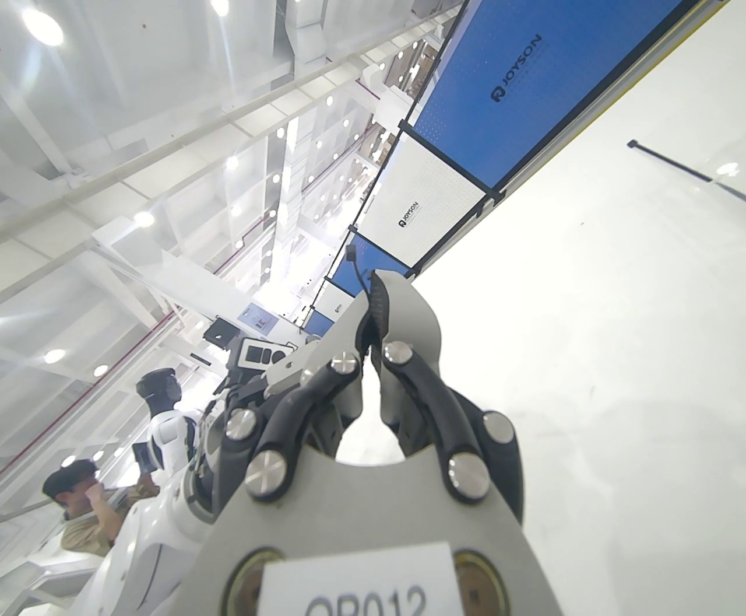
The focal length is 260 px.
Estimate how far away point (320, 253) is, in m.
8.26
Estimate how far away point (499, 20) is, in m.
1.59
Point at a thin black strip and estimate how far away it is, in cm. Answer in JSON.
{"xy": [405, 127], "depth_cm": 218.3}
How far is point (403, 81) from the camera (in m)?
8.89
